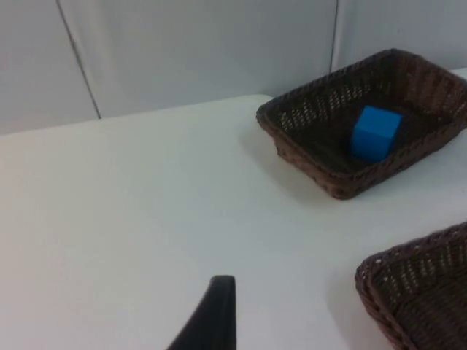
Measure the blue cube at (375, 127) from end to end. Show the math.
True size ≈ 7.0 cm
Endpoints: (363, 159), (383, 109)
Size in pixels = √((383 − 363)² + (159 − 109)²) = 54 px
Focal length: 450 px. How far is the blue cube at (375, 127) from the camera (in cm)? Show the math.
Distance = focal length × true size ÷ size in pixels = 450 × 7.0 ÷ 54 = 58.3 cm
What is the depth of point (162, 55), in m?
0.682
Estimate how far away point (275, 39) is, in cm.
70.3
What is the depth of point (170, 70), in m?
0.703
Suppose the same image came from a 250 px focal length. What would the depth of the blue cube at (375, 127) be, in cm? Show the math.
Distance = focal length × true size ÷ size in pixels = 250 × 7.0 ÷ 54 = 32.4 cm
